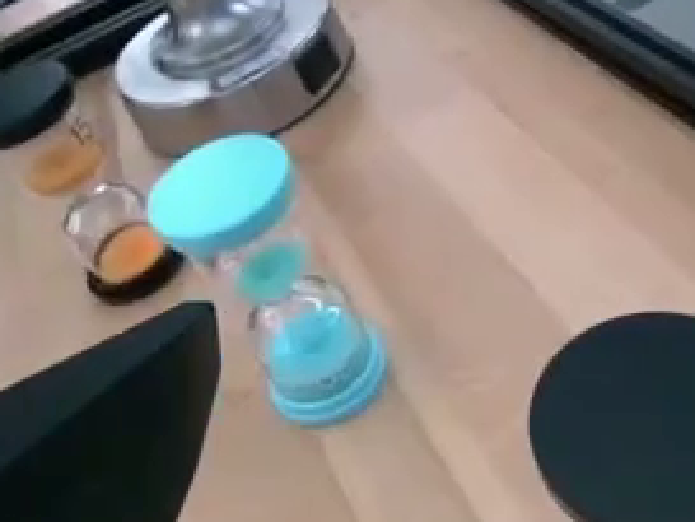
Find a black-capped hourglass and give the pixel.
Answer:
(665, 416)

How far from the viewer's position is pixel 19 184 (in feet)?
1.599

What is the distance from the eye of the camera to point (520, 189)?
341 mm

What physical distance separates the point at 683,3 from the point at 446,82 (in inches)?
65.01

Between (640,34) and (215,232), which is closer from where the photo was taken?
(215,232)

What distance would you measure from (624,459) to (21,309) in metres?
0.329

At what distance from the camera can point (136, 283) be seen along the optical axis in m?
0.380

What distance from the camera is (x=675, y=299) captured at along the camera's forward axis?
10.92 inches

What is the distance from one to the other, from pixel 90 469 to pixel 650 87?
32.5cm

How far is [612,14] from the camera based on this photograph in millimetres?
373

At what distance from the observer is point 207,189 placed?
24.6cm

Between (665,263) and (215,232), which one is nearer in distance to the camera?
(215,232)

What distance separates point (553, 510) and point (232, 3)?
307 mm

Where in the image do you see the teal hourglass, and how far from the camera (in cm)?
(273, 283), 26.7 cm

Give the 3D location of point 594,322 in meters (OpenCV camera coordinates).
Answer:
(0.087, 0.021, 0.284)

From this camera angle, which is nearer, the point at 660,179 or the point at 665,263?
the point at 665,263

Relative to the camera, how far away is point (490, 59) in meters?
0.413

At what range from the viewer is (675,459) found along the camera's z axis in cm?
13.9

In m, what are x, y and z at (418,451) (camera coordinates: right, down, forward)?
(0.024, 0.062, 0.276)
